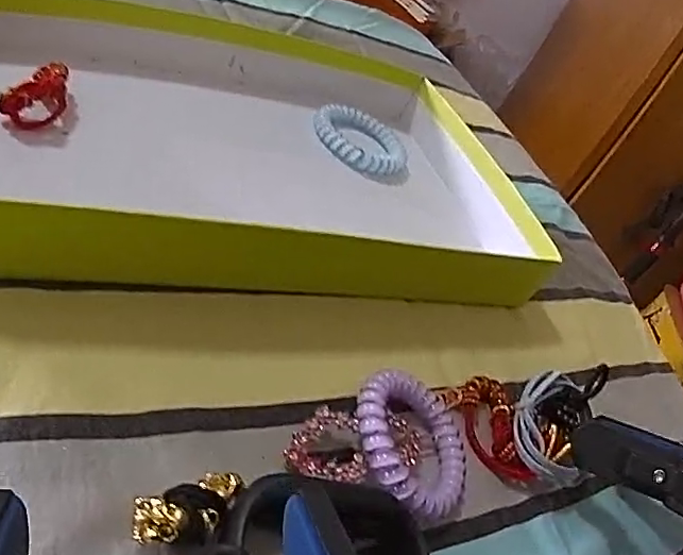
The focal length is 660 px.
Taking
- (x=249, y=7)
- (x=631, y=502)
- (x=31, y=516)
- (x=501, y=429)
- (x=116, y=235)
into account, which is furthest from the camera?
(x=249, y=7)

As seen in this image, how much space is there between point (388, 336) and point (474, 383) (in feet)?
0.125

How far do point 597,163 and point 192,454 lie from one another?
3.295ft

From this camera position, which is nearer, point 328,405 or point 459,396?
point 328,405

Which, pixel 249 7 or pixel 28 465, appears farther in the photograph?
pixel 249 7

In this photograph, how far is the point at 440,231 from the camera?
324 millimetres

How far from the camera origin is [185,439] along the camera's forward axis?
6.89 inches

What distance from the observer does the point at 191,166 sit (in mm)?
258

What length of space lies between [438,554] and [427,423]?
0.049 meters

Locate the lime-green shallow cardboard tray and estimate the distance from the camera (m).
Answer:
(211, 256), 0.203 m

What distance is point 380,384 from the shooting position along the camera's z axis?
207 millimetres

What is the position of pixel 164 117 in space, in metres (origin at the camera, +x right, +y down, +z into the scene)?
(-0.075, -0.072, 0.275)

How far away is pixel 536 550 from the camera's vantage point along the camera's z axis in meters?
0.214

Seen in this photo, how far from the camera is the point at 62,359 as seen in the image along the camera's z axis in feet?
0.557

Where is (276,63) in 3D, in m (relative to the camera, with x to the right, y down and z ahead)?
(-0.030, -0.113, 0.333)

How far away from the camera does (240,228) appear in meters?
0.197

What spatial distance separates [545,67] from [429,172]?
1342 mm

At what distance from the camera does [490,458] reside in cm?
23.0
